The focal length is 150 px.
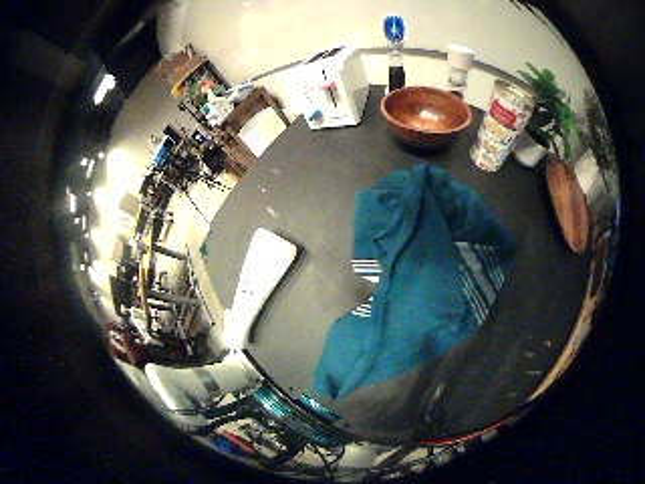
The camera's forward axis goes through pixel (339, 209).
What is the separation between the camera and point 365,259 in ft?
0.75

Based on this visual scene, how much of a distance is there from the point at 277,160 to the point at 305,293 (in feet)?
1.24

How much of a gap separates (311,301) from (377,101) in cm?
56.7

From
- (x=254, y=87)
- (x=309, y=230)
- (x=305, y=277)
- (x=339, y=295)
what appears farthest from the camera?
(x=254, y=87)

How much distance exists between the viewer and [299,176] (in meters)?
0.37

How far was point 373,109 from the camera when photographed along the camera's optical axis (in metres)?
0.41

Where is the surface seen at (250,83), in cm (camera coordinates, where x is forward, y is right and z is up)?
(76.7, -65.8, 86.3)

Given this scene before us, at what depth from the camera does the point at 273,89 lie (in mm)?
915

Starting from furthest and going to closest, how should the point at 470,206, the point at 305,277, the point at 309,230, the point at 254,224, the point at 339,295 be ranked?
the point at 254,224
the point at 309,230
the point at 305,277
the point at 339,295
the point at 470,206

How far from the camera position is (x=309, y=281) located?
252mm

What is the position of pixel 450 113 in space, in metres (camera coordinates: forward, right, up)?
(0.263, 0.243, 0.208)

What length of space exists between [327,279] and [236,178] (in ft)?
6.08

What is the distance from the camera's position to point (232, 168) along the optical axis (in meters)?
1.52

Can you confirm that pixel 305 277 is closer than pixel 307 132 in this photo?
Yes

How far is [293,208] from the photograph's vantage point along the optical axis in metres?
0.33

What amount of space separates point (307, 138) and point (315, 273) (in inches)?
14.94

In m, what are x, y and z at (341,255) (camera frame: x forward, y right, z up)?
(0.258, -0.003, -0.088)

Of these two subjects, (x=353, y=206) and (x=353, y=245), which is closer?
(x=353, y=245)

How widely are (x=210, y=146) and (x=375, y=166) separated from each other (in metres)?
3.56

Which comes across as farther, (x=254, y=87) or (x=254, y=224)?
(x=254, y=87)

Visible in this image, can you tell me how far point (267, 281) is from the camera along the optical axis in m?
0.23

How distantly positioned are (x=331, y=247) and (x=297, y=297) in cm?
11.6

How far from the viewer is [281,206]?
0.35 metres
